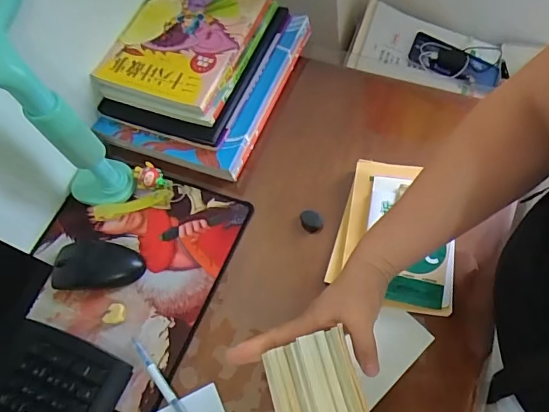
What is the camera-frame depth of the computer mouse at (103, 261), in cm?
53.3
